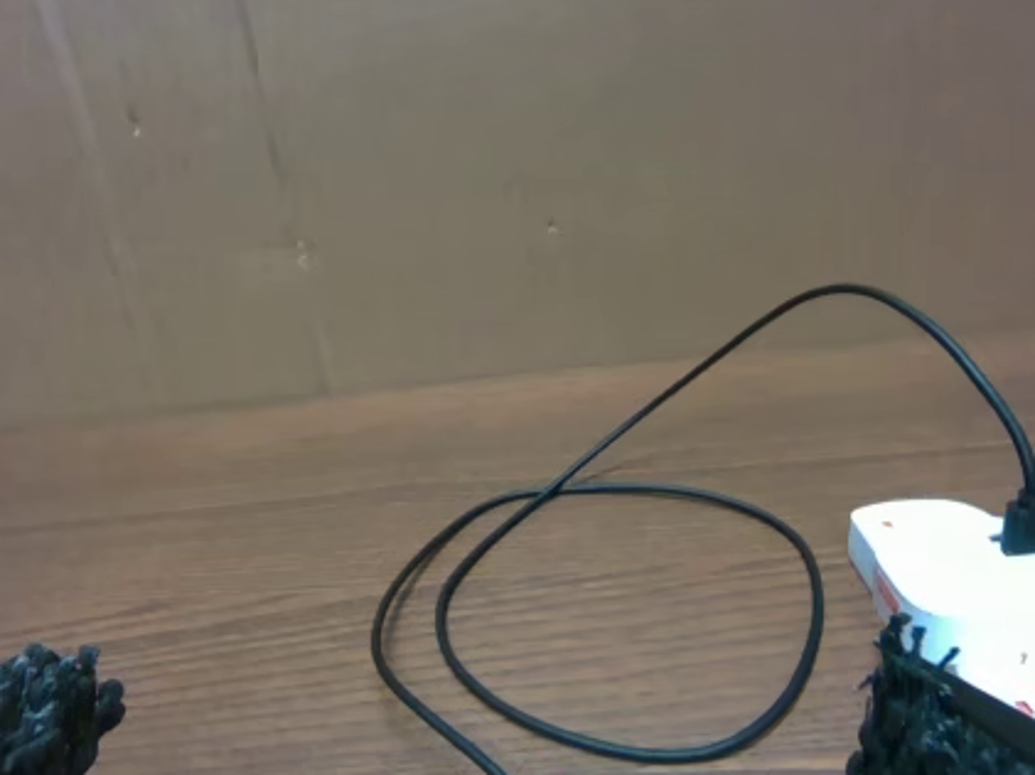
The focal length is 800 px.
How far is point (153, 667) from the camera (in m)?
0.382
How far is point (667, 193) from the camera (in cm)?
57.0
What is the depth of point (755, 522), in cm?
41.4
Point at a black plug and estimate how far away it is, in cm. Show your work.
Location: (1026, 522)
Endpoints: (1021, 552), (1033, 491)
Size in pixels = sqrt((1033 - 1021)^2 + (552 - 491)^2) = 62 px
Actual size ≈ 2.3 cm
Depth = focal length * actual size / size in pixels = 800 * 2.3 / 62 = 29.7 cm
